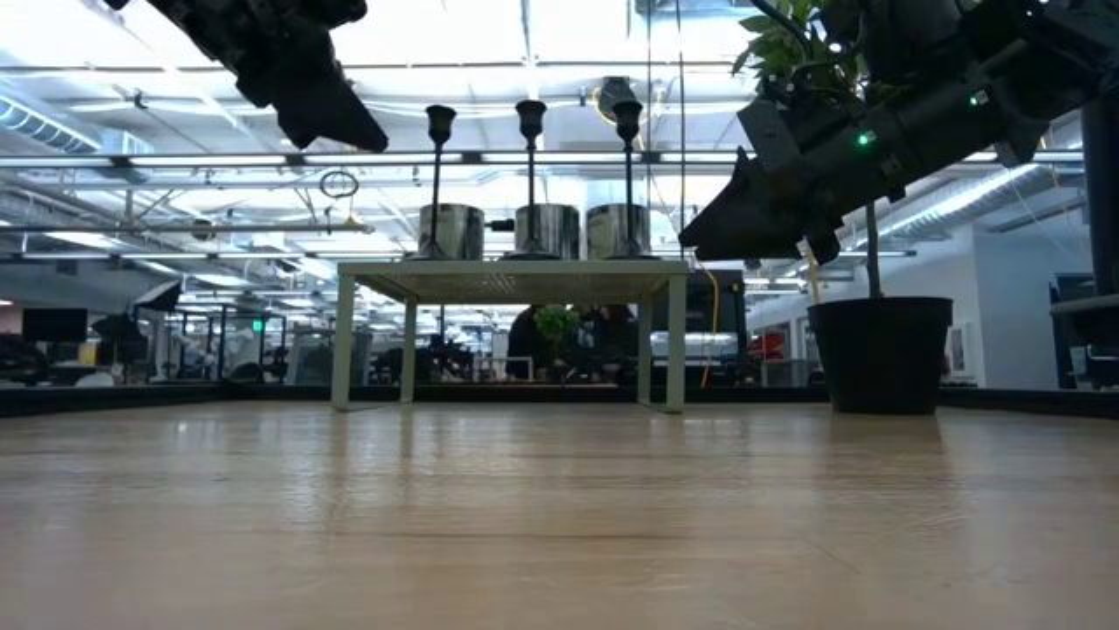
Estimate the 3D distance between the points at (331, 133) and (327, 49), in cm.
5.4
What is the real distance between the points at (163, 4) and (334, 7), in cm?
10.5
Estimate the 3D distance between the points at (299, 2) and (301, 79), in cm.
5.7
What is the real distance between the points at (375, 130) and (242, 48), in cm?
9.3
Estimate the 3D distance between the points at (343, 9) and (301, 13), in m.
0.030
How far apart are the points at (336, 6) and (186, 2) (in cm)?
12.8
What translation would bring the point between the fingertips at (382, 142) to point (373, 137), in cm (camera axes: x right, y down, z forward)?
-0.3, -0.1, -0.9
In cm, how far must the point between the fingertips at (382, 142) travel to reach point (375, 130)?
1.1
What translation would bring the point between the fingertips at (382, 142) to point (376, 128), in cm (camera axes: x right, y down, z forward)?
-0.1, -0.7, -0.8
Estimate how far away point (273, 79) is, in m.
0.357
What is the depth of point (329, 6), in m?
0.403
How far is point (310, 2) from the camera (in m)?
0.390
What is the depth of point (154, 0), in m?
0.373
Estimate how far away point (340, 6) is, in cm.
40.9
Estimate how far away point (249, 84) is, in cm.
39.1
